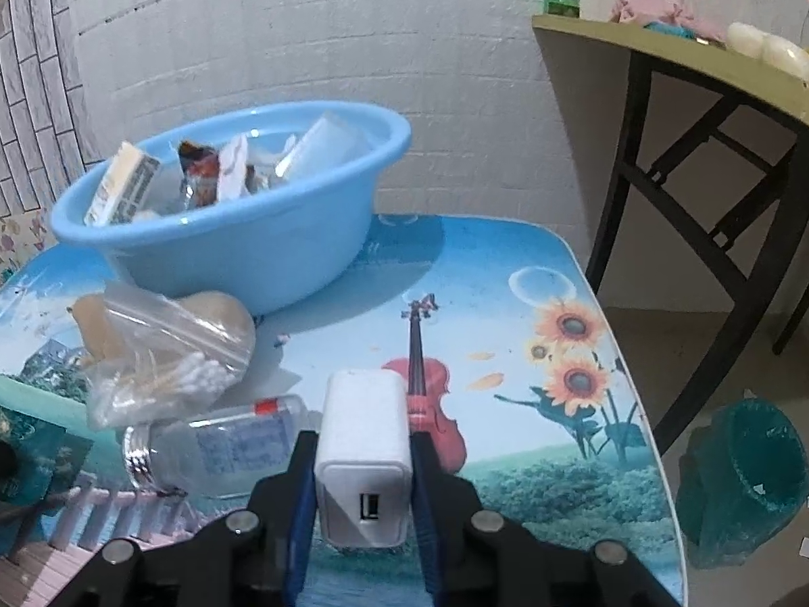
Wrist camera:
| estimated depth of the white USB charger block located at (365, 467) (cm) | 10 |
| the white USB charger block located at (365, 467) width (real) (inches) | 1 |
